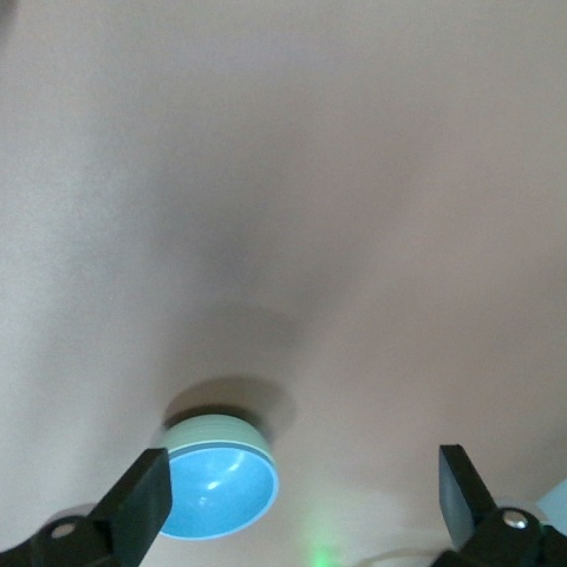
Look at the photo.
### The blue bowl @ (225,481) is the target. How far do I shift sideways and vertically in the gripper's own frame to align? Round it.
Left 11 centimetres, down 19 centimetres

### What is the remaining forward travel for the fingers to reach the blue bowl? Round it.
30 centimetres

